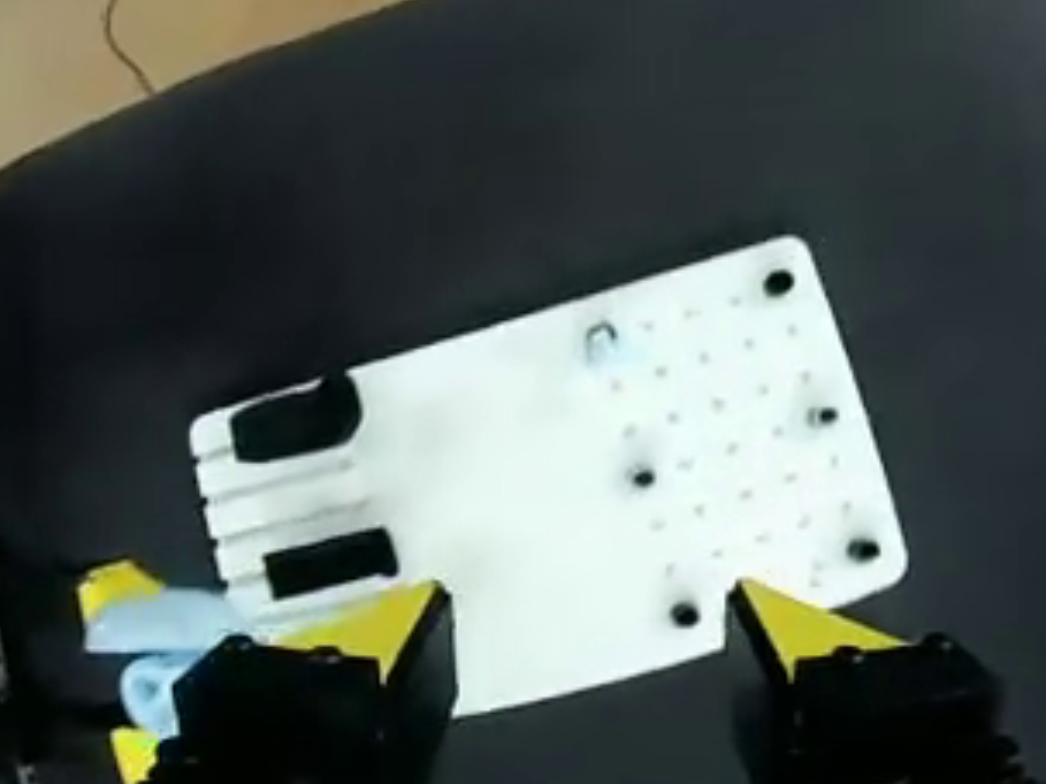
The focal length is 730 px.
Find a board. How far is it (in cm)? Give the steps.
Position in the image: (592, 509)
Opposite edges: (492, 324), (603, 684)
Apparent size = sqrt((603 - 492)**2 + (684 - 324)**2) = 377 px
Actual size ~ 16.1 cm
Depth = focal length * actual size / apparent size = 730 * 16.1 / 377 = 31.2 cm
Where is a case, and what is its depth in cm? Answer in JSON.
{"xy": [177, 630], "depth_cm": 14.2}
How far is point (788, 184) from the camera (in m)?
0.330
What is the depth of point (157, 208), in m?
0.335
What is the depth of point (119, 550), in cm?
29.9
